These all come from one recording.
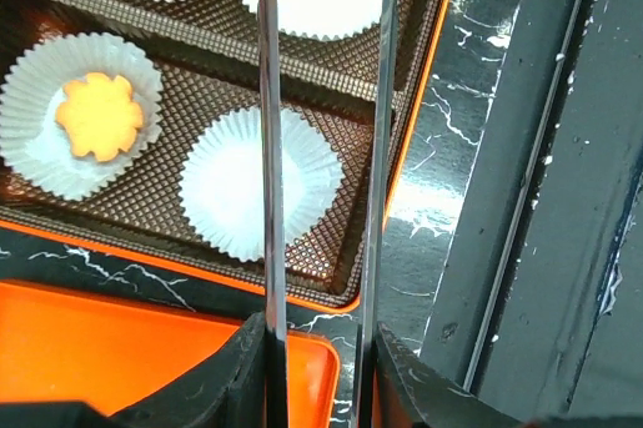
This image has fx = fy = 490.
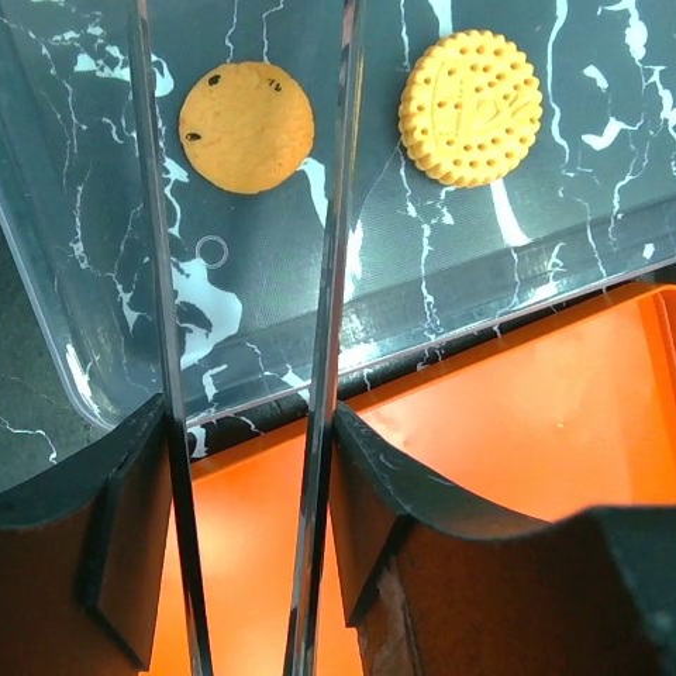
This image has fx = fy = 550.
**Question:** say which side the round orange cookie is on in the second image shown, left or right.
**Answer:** right

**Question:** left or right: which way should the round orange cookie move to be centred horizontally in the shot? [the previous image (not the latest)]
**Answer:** right

